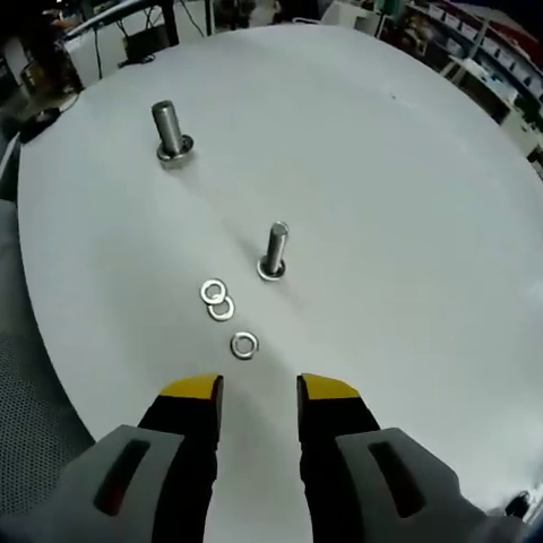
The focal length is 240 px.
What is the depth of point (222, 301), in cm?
16.4
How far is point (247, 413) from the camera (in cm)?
14.0
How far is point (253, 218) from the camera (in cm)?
18.7
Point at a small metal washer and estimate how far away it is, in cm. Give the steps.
Pixel: (244, 355)
Opposite edges: (230, 345), (258, 345)
Apparent size = 258 − 230 = 28 px
Real size ≈ 1.9 cm
Distance from the camera = focal length × real size ÷ apparent size = 240 × 1.9 ÷ 28 = 16.3 cm
